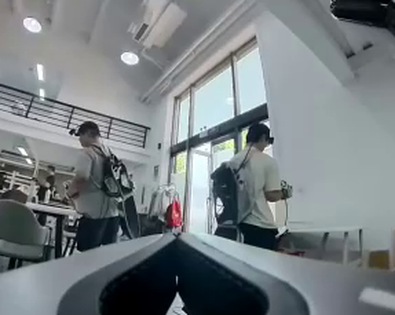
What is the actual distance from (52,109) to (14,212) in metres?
5.694

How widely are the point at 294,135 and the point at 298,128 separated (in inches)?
4.28

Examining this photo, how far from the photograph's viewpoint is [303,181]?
2.507m

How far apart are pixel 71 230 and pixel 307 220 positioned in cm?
296.7

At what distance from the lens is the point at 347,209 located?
201.8 cm

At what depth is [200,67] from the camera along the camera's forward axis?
514.9 centimetres

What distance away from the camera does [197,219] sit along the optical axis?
15.547ft

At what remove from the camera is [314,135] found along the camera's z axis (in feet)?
8.137

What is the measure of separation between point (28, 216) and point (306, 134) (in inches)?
118.28

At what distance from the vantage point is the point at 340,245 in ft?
6.369

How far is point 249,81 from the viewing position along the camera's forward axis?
409.6 cm

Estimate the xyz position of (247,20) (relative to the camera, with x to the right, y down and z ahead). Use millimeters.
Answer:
(1129, -2936, 3870)

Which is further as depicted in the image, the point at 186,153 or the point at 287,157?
the point at 186,153

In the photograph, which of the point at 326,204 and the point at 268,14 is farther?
the point at 268,14

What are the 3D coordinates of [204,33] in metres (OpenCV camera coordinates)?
(0.210, -2.962, 4.451)

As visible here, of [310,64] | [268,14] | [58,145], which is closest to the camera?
[310,64]

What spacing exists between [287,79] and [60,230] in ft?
11.380

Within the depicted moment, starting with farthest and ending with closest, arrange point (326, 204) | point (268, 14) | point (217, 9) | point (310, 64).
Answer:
point (217, 9), point (268, 14), point (310, 64), point (326, 204)

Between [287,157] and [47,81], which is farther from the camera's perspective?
[47,81]

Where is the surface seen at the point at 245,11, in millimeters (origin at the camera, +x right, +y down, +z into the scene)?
(1082, -3047, 3726)

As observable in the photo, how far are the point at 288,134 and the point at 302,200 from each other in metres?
0.918

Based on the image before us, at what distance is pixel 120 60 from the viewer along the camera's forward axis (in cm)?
657.4

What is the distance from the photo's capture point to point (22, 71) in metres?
5.303
